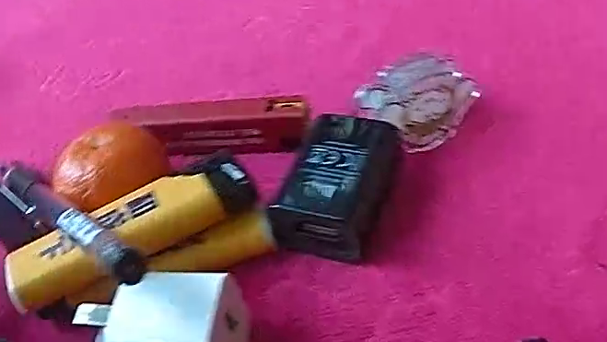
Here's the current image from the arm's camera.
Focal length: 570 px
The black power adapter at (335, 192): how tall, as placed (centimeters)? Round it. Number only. 2
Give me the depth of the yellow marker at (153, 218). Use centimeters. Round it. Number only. 16
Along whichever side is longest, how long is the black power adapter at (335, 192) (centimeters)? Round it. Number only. 5
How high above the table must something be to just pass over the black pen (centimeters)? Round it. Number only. 5
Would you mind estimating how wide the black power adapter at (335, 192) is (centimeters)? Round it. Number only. 3
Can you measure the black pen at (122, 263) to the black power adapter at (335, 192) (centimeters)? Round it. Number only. 7
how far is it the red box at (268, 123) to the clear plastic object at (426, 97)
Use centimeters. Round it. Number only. 6
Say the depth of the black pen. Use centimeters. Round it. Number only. 12
